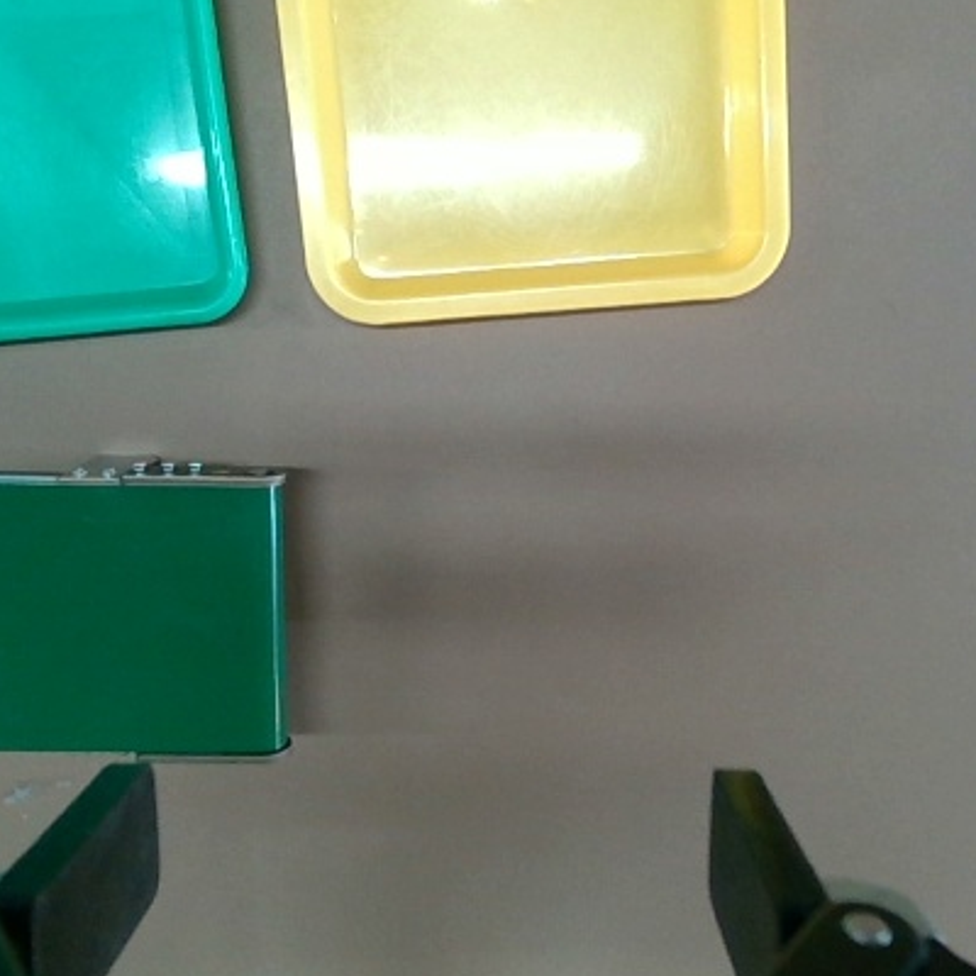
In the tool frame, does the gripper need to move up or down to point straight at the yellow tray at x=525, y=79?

up

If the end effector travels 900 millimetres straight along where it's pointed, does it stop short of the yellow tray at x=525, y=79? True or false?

false

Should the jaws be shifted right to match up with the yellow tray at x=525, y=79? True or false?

true

